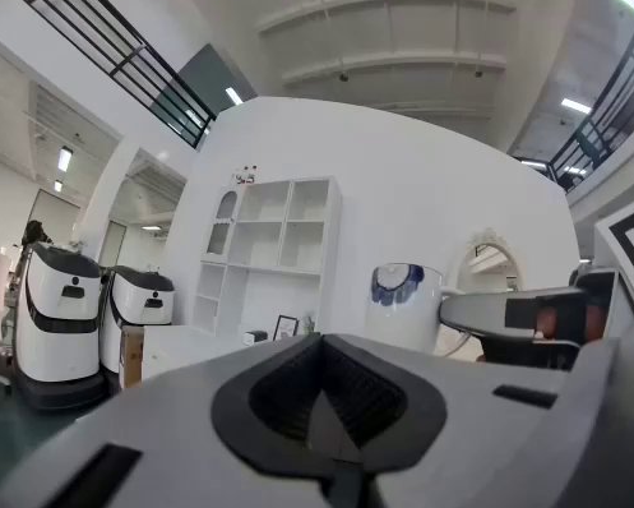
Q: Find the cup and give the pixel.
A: [406, 306]
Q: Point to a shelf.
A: [272, 230]
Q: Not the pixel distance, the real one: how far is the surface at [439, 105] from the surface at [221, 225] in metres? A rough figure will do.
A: Roughly 5.8m.
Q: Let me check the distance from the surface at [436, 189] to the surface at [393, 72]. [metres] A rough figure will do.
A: They're about 4.5m apart.
